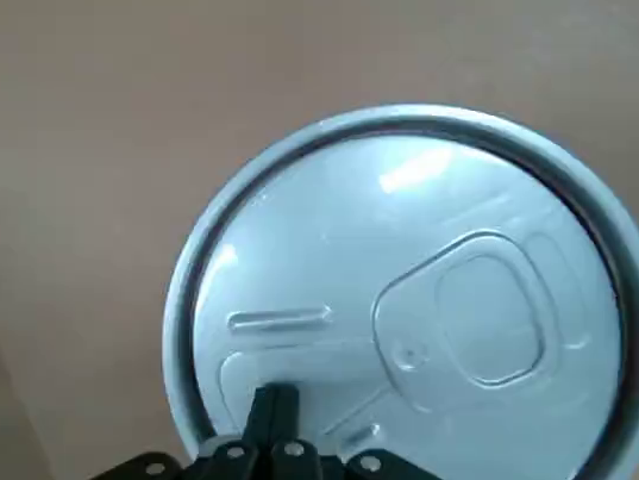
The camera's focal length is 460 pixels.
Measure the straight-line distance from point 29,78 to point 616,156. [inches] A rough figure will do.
18 in.
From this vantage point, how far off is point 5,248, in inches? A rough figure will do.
15 in.
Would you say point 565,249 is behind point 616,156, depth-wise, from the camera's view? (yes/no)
No.
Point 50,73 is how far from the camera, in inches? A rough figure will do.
14 in.
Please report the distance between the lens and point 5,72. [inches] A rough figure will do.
14 in.
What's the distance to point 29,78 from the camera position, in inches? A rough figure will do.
14 in.
